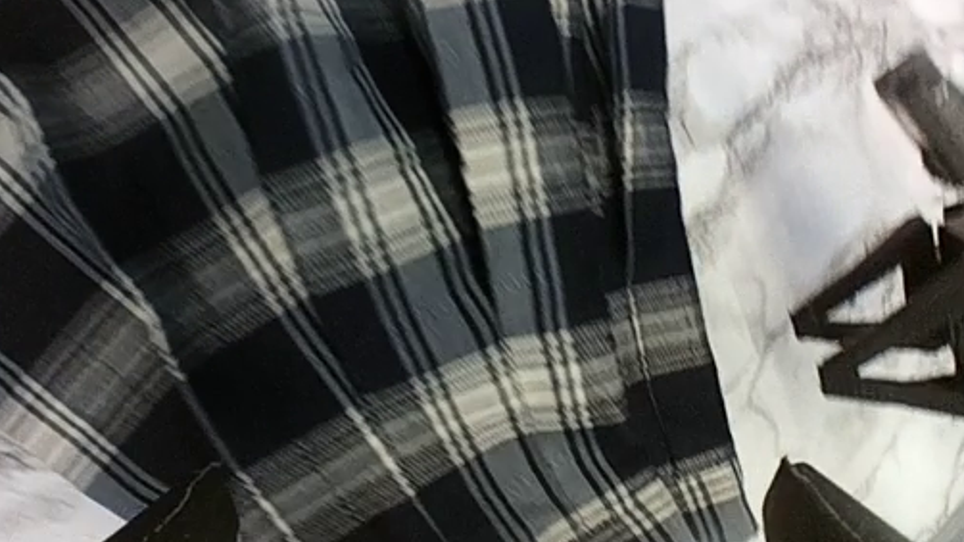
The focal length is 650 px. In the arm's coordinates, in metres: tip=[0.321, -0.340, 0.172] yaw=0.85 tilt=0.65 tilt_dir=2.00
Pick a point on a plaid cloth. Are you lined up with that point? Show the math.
Plaid cloth: at (271, 170)
Where the gripper would land if it went straight down: (393, 389)
Offset right in the picture ≈ -0.041 m
Offset up in the picture ≈ 0.074 m
Picture right, in the arm's axes = (cos(yaw), sin(yaw)) = (cos(0.85), sin(0.85)) = (0.660, 0.751)
Picture up, in the arm's axes = (-sin(yaw), cos(yaw)) = (-0.751, 0.660)
Move = offset right * picture right + offset up * picture up = -0.041 * (0.660, 0.751) + 0.074 * (-0.751, 0.660) = (-0.083, 0.018) m
Target = tip + move = (0.321, -0.340) + (-0.083, 0.018) = (0.238, -0.322) m
Distance to move = sqrt((-0.083)^2 + 0.018^2) = 0.085 m
Lined up (within 0.02 m)? 0.085 >= 0.02, so no
